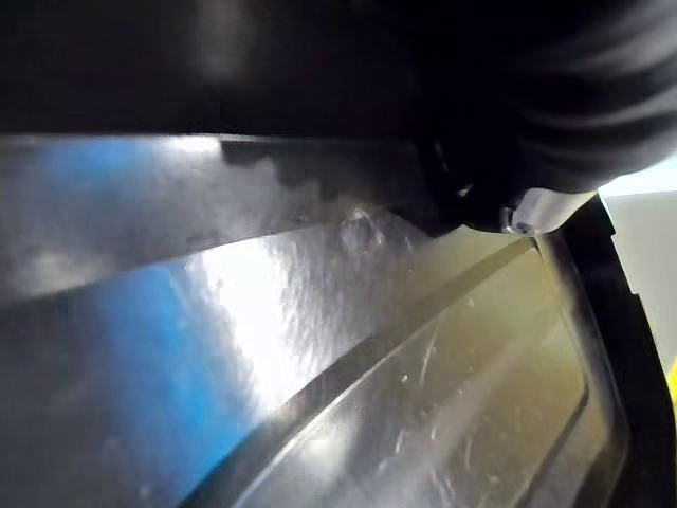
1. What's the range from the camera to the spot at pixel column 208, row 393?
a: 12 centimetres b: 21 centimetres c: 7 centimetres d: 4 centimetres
c
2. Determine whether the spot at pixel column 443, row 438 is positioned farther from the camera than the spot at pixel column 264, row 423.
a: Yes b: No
a
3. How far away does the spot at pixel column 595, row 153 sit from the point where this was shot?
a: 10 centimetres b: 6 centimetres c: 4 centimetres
b
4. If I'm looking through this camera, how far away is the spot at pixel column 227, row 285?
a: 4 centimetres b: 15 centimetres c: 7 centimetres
c
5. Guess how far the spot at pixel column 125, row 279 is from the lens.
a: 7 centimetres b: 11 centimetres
a
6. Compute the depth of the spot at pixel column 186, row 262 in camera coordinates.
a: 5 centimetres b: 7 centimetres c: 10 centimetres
b
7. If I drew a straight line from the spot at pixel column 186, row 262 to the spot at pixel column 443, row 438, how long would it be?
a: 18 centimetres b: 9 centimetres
b
